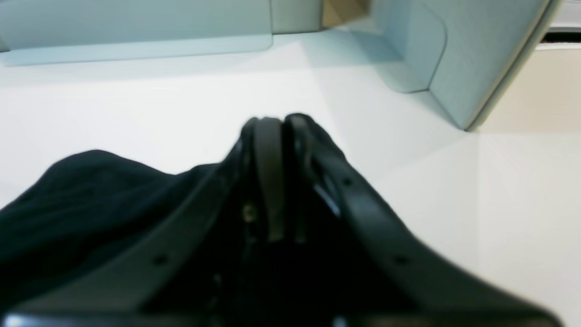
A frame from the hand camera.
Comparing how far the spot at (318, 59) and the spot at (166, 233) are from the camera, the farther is the spot at (318, 59).
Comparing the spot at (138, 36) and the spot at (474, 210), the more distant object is the spot at (138, 36).
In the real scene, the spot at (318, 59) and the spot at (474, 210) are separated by 34 centimeters, point to point.
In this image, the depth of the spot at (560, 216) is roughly 34 centimeters.
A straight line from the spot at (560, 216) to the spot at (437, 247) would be 16 centimeters long.
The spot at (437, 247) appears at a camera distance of 32 centimeters.
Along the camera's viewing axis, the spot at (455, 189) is 36 centimeters out.
